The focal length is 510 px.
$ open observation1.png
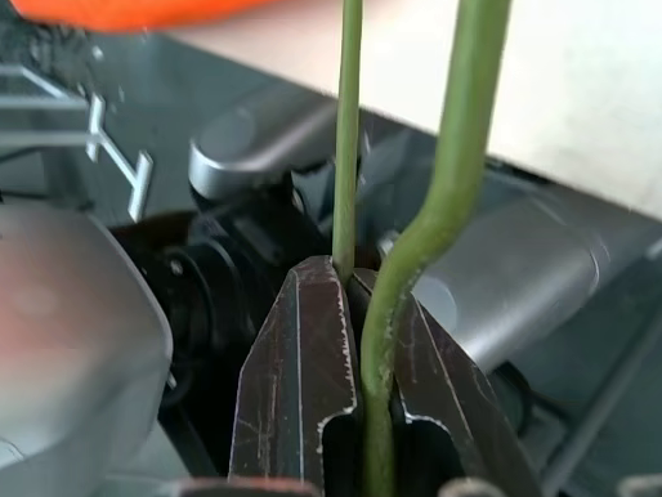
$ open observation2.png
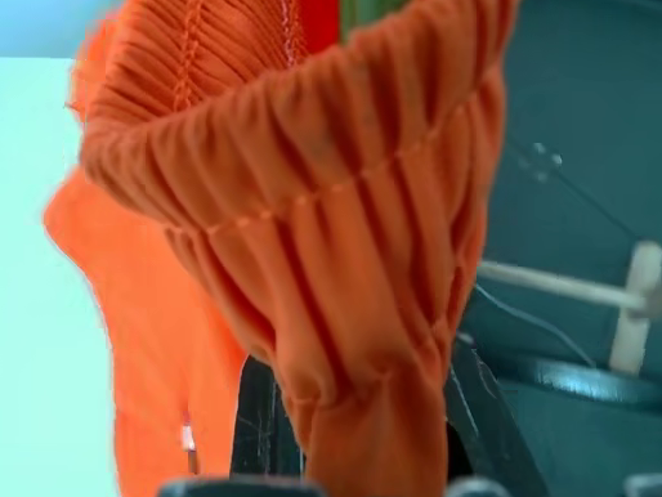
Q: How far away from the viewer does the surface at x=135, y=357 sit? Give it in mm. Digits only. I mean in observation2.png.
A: 177
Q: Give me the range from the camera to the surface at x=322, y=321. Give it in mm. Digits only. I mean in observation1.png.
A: 69
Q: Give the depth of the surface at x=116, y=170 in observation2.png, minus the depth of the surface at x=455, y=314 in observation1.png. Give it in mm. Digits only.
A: -260
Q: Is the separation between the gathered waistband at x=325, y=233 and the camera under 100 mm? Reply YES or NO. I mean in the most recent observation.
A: YES
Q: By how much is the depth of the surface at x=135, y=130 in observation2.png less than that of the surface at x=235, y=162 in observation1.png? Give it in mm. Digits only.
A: 345
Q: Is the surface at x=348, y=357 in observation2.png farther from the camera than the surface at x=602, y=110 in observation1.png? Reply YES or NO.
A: NO
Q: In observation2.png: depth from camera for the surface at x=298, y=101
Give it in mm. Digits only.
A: 64
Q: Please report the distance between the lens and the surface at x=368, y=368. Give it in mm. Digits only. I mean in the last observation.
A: 69
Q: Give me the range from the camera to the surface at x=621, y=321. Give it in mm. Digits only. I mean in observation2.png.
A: 877
